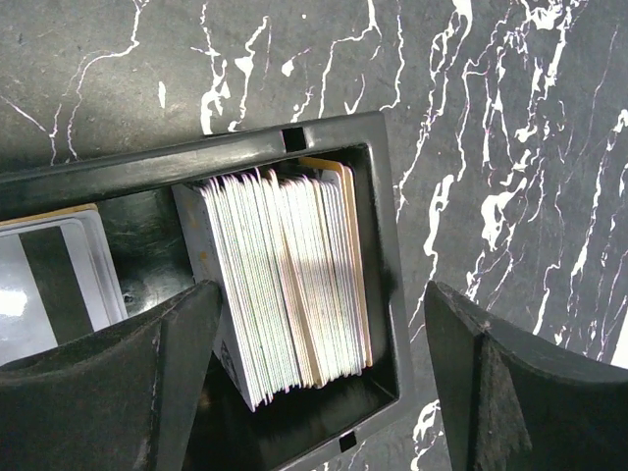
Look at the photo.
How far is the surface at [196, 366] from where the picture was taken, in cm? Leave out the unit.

12.4

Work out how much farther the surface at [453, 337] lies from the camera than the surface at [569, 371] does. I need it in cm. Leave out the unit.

4.7

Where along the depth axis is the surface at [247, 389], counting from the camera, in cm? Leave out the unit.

15.4

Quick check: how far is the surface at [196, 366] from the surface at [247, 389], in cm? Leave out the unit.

3.7

